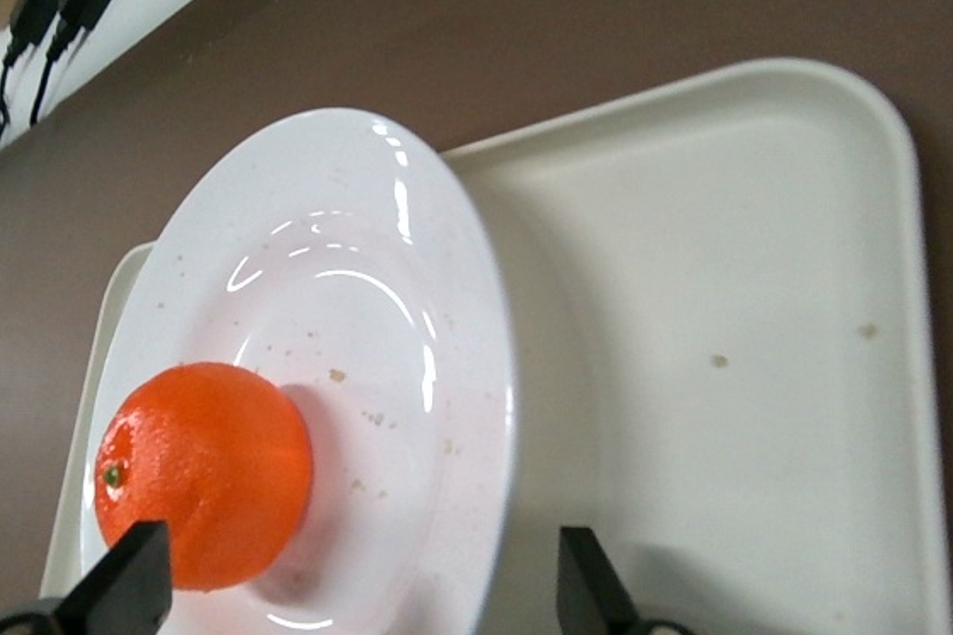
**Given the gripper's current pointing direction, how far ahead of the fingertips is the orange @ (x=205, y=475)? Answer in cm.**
3 centimeters or so.

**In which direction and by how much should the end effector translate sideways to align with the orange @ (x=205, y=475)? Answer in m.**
Best guess: 0.05 meters left.

